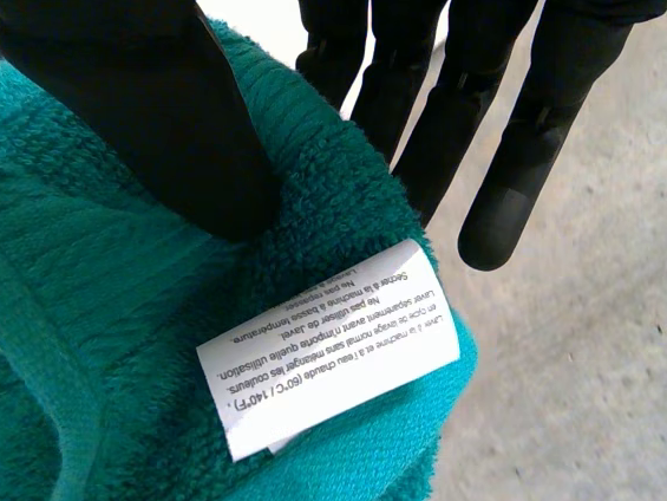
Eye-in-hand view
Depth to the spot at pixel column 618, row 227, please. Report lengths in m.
The spot at pixel column 618, row 227 sits about 0.649 m away.

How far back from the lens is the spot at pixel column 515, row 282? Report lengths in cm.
Close to 70.2 cm.

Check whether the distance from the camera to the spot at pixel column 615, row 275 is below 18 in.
no

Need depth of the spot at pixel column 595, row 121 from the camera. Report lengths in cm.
That's 71.6 cm.

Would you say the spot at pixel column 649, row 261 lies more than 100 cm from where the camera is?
no

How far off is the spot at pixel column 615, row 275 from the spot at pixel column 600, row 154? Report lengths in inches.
Looks like 7.6 in.

